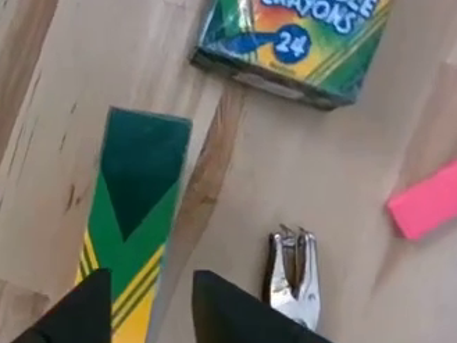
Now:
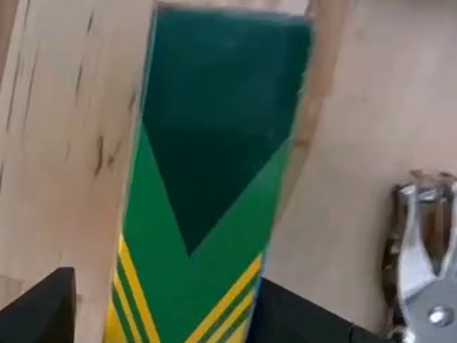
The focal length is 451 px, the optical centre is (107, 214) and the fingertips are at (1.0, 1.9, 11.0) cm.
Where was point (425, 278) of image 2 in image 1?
[287, 299]
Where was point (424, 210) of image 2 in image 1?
[288, 253]
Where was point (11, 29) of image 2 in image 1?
[21, 105]
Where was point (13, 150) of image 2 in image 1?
[11, 186]
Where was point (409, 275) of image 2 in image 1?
[277, 297]
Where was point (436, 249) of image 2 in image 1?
[296, 280]
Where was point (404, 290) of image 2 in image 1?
[274, 307]
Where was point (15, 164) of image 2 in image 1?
[12, 196]
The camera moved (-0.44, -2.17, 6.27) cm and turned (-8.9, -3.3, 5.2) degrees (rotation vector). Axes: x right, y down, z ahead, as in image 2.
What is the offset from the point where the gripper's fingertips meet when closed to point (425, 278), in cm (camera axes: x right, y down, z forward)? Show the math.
Same point in image 1: (287, 299)
Lens distortion: small
Without the rotation = (287, 299) rotated by (8.9, 3.3, -5.2) degrees = (319, 211)
Shift in x = 319 - 425 = -106 px
Pixels from centre = 319 - 107 = 212 px
Depth = (focal length * move right - pixels from centre * move ahead) / shift = (451 * (-0.44) - 212 * 6.27) / (-106) = (-198.44 - 1329.24) / (-106) = -1527.68 / (-106) = 14.4 cm
Right of the camera: about 10.3 cm
Down from the camera: about 2.1 cm
Offset = (right, down, depth) - fingertips = (10.3, 2.1, 14.4) - (1.0, 1.9, 11.0) = (9.3, 0.2, 3.4) cm
Between the fingers? no
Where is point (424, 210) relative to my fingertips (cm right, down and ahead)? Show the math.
Same point in image 1: (288, 253)
Lens distortion: small
Without the rotation = (288, 253) rotated by (8.9, 3.3, -5.2) degrees = (319, 165)
Shift in x = 319 - 424 = -105 px
Pixels from centre = 319 - 107 = 212 px
Depth = (focal length * move right - pixels from centre * move ahead) / shift = (451 * (-0.44) - 212 * 6.27) / (-105) = (-198.44 - 1329.24) / (-105) = -1527.68 / (-105) = 14.5 cm
Right of the camera = (x - centre x) * depth / focal length = (424 - 107) * 14.5 / 451 = 10.2 cm
Down from the camera = (y - centre y) * depth / focal length = (210 - 214) * 14.5 / 451 = -0.1 cm
Offset = (right, down, depth) - fingertips = (10.2, -0.1, 14.5) - (1.0, 1.9, 11.0) = (9.2, -2.0, 3.5) cm
Between the fingers? no
